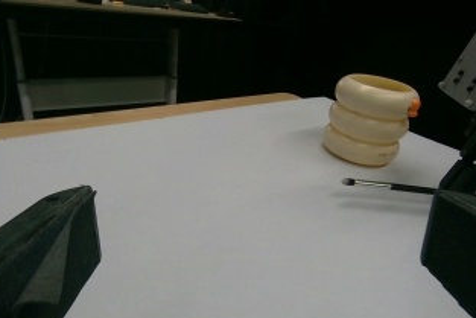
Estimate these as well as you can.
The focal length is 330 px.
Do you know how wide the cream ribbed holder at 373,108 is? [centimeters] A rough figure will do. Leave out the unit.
10

